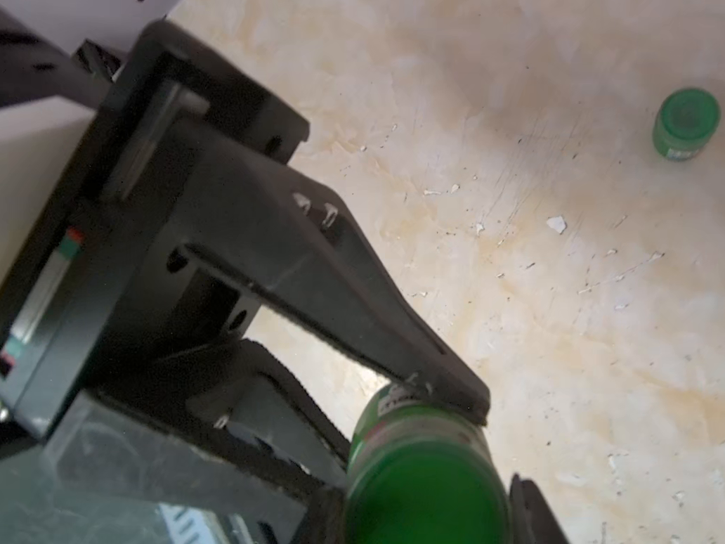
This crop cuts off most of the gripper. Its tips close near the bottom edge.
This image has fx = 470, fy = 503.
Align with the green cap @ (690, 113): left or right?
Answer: right
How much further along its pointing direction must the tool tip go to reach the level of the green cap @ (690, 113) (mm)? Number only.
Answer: 226
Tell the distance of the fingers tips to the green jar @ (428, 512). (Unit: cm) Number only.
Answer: 0.9
